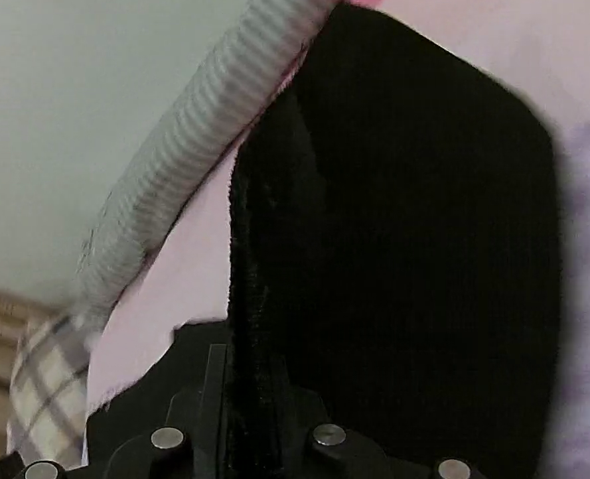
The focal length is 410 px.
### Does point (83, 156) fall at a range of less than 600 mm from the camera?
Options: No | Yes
No

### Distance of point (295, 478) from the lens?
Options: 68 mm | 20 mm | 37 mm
68 mm

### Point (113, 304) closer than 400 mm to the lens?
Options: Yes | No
No

